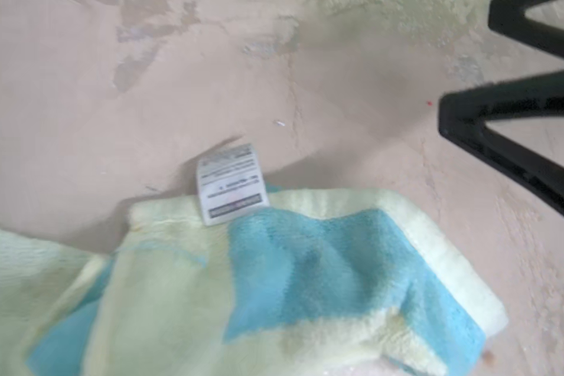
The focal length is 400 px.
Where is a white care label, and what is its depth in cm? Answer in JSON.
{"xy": [231, 182], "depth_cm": 18.6}
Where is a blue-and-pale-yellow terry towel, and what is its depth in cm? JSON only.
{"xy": [192, 321], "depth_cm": 14.3}
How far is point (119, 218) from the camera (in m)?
0.187
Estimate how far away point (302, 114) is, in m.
0.238
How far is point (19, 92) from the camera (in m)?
0.192
